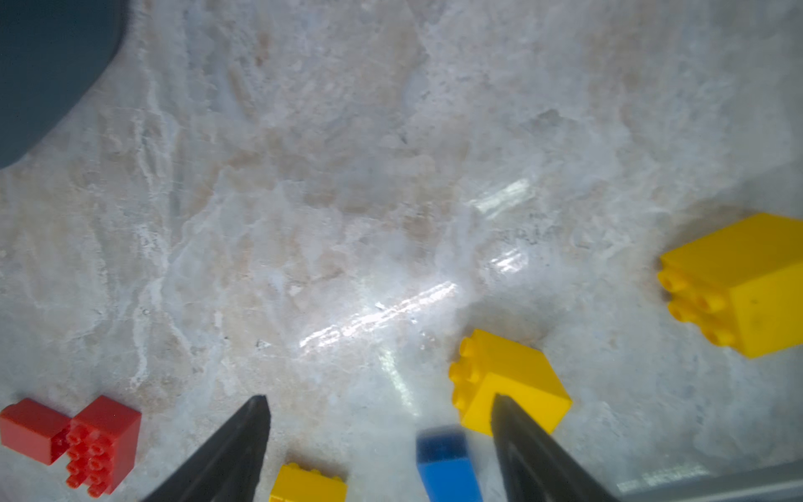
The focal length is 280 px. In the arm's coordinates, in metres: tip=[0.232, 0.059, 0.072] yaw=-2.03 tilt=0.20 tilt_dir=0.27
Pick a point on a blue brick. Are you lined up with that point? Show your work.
Blue brick: pixel (441, 452)
Going straight down, the gripper lands at: (393, 312)
Gap right in the picture ≈ 0.030 m
Gap up in the picture ≈ -0.082 m
Picture right, in the arm's axes = (cos(yaw), sin(yaw)) = (cos(-2.03), sin(-2.03)) = (-0.443, -0.896)
Picture up, in the arm's axes = (-sin(yaw), cos(yaw)) = (0.896, -0.443)
Move = gap right * picture right + gap up * picture up = 0.030 * (-0.443, -0.896) + (-0.082) * (0.896, -0.443) = (-0.087, 0.009) m
Goal = tip + move = (0.232, 0.059) + (-0.087, 0.009) = (0.145, 0.068) m
Length of the move = sqrt((-0.087)^2 + 0.009^2) = 0.087 m
Lined up (within 0.02 m)? 0.087 >= 0.02, so no
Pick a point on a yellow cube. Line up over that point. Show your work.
Yellow cube: pixel (500, 367)
Going straight down, the gripper lands at: (393, 312)
Gap right in the picture ≈ 0.050 m
Gap up in the picture ≈ -0.008 m
Picture right, in the arm's axes = (cos(yaw), sin(yaw)) = (cos(-2.03), sin(-2.03)) = (-0.443, -0.896)
Picture up, in the arm's axes = (-sin(yaw), cos(yaw)) = (0.896, -0.443)
Move = gap right * picture right + gap up * picture up = 0.050 * (-0.443, -0.896) + (-0.008) * (0.896, -0.443) = (-0.029, -0.041) m
Goal = tip + move = (0.232, 0.059) + (-0.029, -0.041) = (0.203, 0.018) m
Length of the move = sqrt((-0.029)^2 + (-0.041)^2) = 0.050 m
Lined up to begin with (within 0.02 m)? 0.050 >= 0.02, so no
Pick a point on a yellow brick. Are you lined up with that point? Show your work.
Yellow brick: pixel (299, 485)
Going straight down, the gripper lands at: (393, 312)
Gap right in the picture ≈ -0.059 m
Gap up in the picture ≈ -0.120 m
Picture right, in the arm's axes = (cos(yaw), sin(yaw)) = (cos(-2.03), sin(-2.03)) = (-0.443, -0.896)
Picture up, in the arm's axes = (-sin(yaw), cos(yaw)) = (0.896, -0.443)
Move = gap right * picture right + gap up * picture up = -0.059 * (-0.443, -0.896) + (-0.120) * (0.896, -0.443) = (-0.081, 0.106) m
Goal = tip + move = (0.232, 0.059) + (-0.081, 0.106) = (0.151, 0.165) m
Length of the move = sqrt((-0.081)^2 + 0.106^2) = 0.133 m
Lined up (within 0.02 m)? 0.133 >= 0.02, so no
